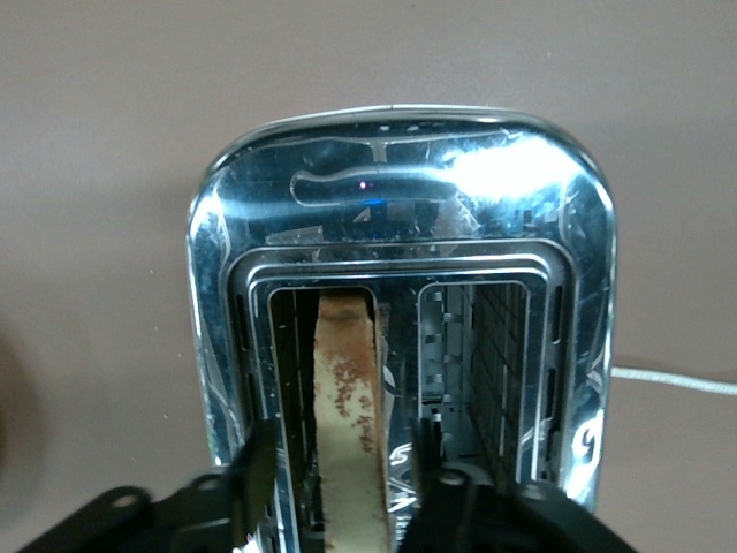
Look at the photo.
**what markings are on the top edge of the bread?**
it has irregular reddish-brown patches on a pale surface.

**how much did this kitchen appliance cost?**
i can't tell the price from the photo.

**Pixel 538,189 from the toaster seen at 402,277, distance?**
roughly 5.2 cm

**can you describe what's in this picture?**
a robot gripper is reaching over a shiny metal toaster with a slice of bread in its left slot and the right slot empty, on a plain greyish-brown surface.

**Is pixel 54,423 or is the toaster seen at 402,277 the farther one from the camera?**
pixel 54,423

